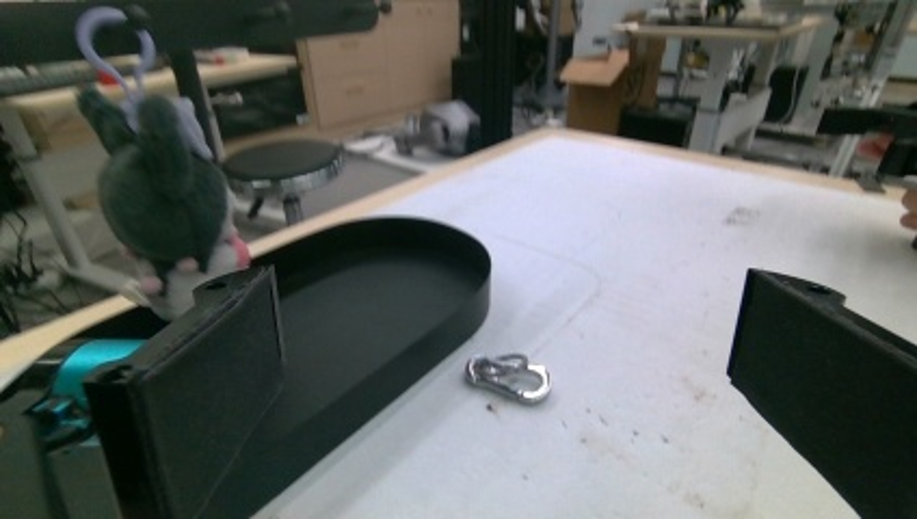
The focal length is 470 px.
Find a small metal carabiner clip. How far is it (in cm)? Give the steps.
Pixel: (509, 379)
Opposite edges: (470, 360), (549, 389)
Size in pixels = sqrt((549 - 470)**2 + (389 - 360)**2) = 84 px
Physical size ~ 4.7 cm
Depth = focal length * physical size / size in pixels = 470 * 4.7 / 84 = 26.3 cm
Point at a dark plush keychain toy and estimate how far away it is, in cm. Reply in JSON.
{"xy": [163, 200], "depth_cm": 22.2}
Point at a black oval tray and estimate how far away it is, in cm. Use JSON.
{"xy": [357, 303], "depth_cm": 33.4}
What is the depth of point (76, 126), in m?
1.846
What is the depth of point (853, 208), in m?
0.469
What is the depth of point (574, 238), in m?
0.419
